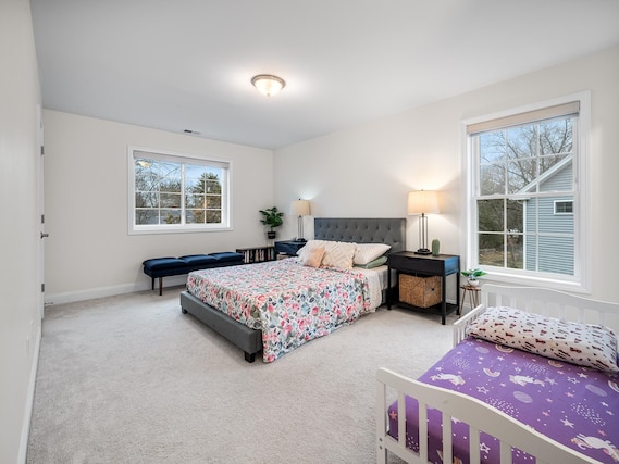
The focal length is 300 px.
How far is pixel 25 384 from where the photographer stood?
1.79 metres

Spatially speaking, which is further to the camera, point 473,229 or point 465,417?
point 473,229

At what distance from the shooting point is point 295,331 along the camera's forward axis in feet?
8.84

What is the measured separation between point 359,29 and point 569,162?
242 centimetres

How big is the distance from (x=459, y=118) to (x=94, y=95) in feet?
14.1

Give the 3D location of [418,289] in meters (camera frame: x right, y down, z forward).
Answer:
(1.28, 0.67, 3.43)

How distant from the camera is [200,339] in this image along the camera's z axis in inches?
117

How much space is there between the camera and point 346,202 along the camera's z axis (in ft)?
16.1

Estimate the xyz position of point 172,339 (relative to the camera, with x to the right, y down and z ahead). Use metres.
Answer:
(-1.32, 1.05, 2.97)

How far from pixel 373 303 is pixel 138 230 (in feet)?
12.5

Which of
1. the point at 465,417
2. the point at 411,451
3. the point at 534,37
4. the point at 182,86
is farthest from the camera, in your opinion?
the point at 182,86

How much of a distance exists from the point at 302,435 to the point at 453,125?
354cm

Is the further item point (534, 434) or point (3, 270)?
point (3, 270)

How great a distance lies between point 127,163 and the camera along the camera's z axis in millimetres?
4720

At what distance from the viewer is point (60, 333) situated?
3154mm

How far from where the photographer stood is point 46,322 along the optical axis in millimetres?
3477

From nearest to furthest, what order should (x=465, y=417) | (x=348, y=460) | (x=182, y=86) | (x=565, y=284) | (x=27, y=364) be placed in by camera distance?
(x=465, y=417) < (x=348, y=460) < (x=27, y=364) < (x=565, y=284) < (x=182, y=86)

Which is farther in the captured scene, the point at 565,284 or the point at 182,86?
the point at 182,86

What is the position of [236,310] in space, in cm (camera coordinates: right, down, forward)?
(-65, 70, 272)

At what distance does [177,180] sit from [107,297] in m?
2.13

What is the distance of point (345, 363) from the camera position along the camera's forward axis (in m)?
2.42

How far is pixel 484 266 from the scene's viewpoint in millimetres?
3423

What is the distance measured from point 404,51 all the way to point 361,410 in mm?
2829
